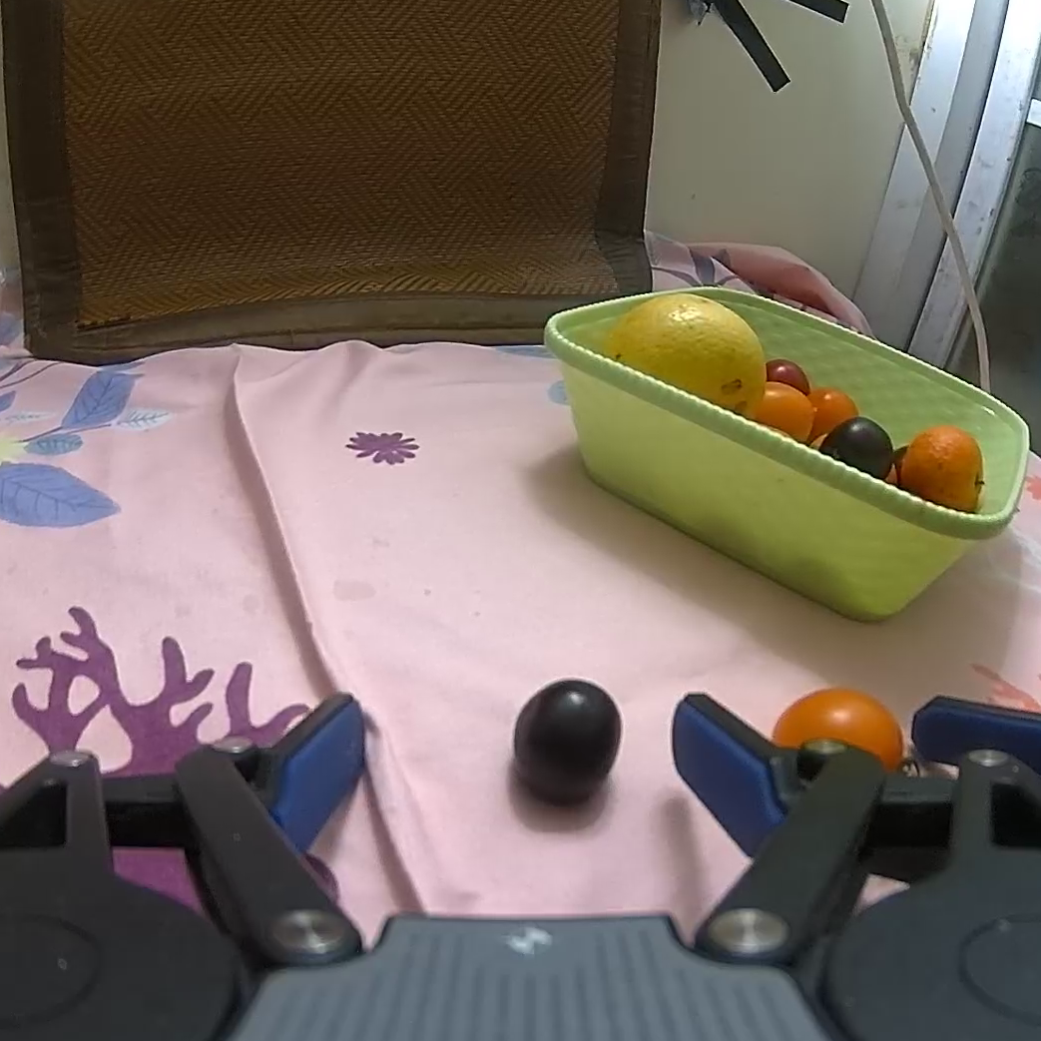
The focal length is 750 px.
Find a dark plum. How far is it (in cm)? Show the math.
Pixel: (568, 742)
Edges: (513, 737), (618, 750)
Apparent size = sqrt((618 - 513)^2 + (750 - 737)^2) = 106 px
Physical size: about 2.2 cm
Distance = focal length * physical size / apparent size = 750 * 2.2 / 106 = 15.6 cm
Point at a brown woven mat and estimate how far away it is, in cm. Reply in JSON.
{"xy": [331, 91], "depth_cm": 33.4}
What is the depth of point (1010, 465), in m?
0.244
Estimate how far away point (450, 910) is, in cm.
12.6
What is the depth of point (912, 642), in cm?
21.8
